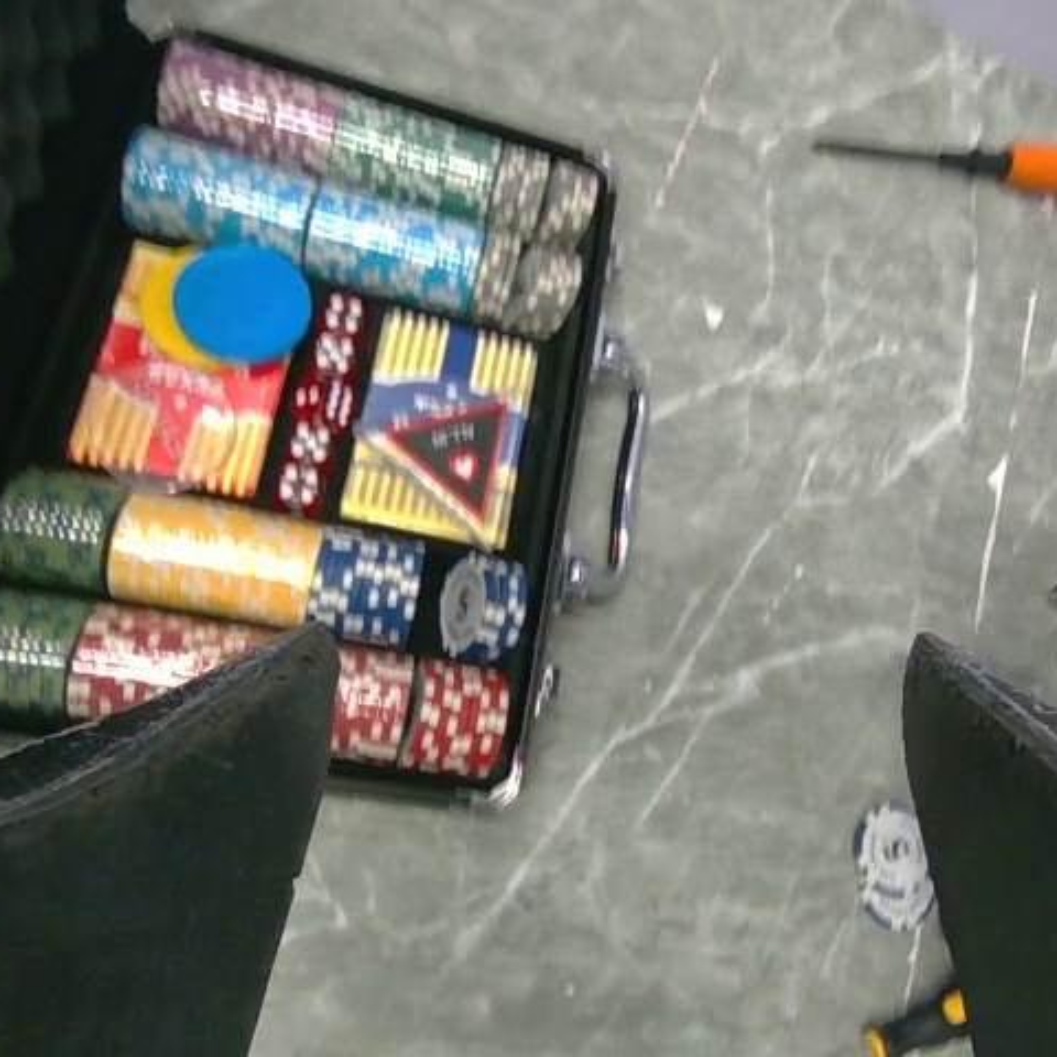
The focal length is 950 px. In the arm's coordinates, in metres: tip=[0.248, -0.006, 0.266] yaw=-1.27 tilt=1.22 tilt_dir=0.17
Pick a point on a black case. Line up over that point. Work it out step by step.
Black case: pixel (9, 401)
Where the gripper would land: (439, 753)
Error right in the image ≈ -0.158 m
Error up in the image ≈ 0.113 m
Image right, in the arm's axes = (cos(yaw), sin(yaw)) = (cos(-1.27), sin(-1.27)) = (0.296, -0.955)
Image up, in the arm's axes = (-sin(yaw), cos(yaw)) = (0.955, 0.296)
Move = error right * image right + error up * image up = -0.158 * (0.296, -0.955) + 0.113 * (0.955, 0.296) = (0.061, 0.184) m
Goal = tip + move = (0.248, -0.006) + (0.061, 0.184) = (0.309, 0.178) m
Distance to move = sqrt(0.061^2 + 0.184^2) = 0.194 m
Already lined up (within 0.02 m)? 0.194 >= 0.02, so no
